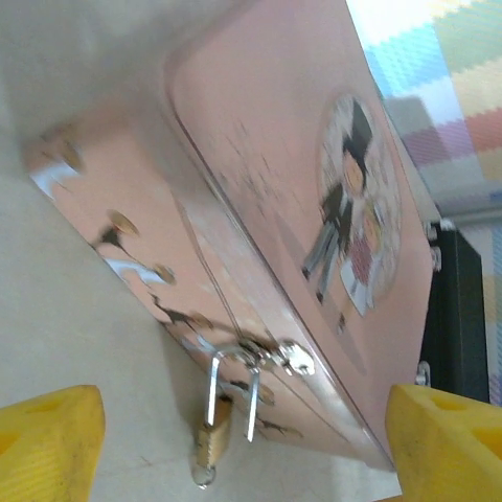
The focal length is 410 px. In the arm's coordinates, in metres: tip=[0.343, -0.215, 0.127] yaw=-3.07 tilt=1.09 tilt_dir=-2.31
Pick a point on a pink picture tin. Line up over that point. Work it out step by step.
Pink picture tin: at (268, 136)
Spot straight below the gripper: (11, 379)
Offset right in the image ≈ 0.041 m
Offset up in the image ≈ 0.088 m
Image right, in the arm's axes = (cos(yaw), sin(yaw)) = (cos(-3.07), sin(-3.07)) = (-0.997, -0.072)
Image up, in the arm's axes = (-sin(yaw), cos(yaw)) = (0.072, -0.997)
Move = offset right × image right + offset up × image up = 0.041 × (-0.997, -0.072) + 0.088 × (0.072, -0.997) = (-0.035, -0.091) m
Target = tip + move = (0.343, -0.215) + (-0.035, -0.091) = (0.308, -0.306) m
Distance to move = √((-0.035)² + (-0.091)²) = 0.097 m
Lined up before moving (within 0.02 m)? 0.097 ≥ 0.02, so no
